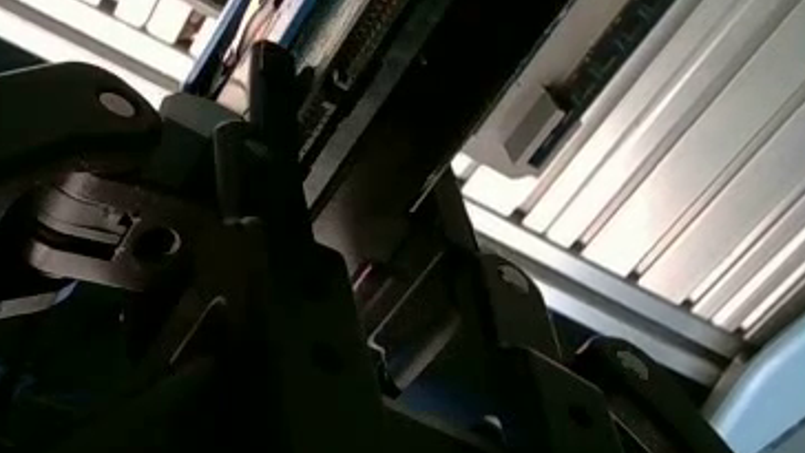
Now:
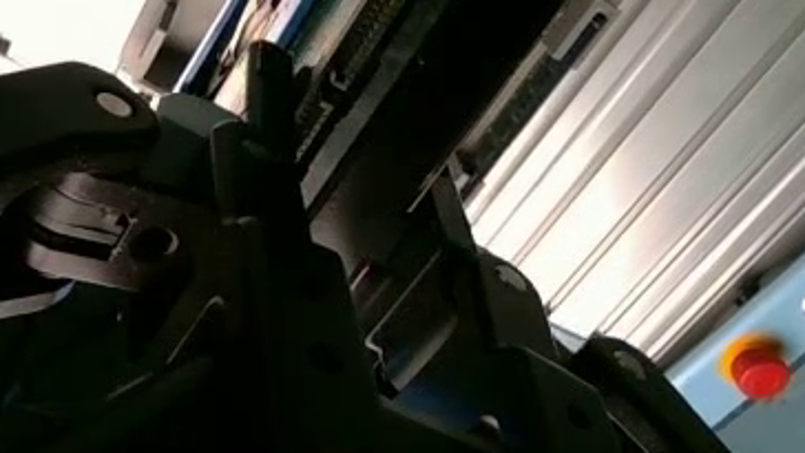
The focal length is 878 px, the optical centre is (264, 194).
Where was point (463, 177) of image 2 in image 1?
[557, 116]
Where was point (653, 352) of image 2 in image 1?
[751, 322]
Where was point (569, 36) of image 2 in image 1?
out of view
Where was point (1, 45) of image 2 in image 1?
out of view
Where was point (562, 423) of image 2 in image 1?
on the gripper
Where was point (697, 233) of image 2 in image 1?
out of view
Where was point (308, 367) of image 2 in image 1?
on the gripper
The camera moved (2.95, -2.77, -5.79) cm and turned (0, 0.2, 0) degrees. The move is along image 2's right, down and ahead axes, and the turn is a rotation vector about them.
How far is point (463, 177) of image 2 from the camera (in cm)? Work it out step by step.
Match in image 1: (557, 116)
Lens distortion: small
Without the rotation = (557, 116) rotated by (0, -0.2, 0) degrees = (554, 116)
Disparity in x = 554 - 463 = 91 px
Pixels from centre = 554 - 264 = 290 px
Depth = (focal length · move right - pixels from centre · move ahead) / disparity = (878 · 2.95 - 290 · (-5.79)) / 91 = (2590.1 - (-1679.1)) / 91 = 4269.2 / 91 = 46.9 cm
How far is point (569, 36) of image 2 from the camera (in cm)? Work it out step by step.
Match in image 1: out of view, so can't triangulate
Depth ≈ 42.5 cm
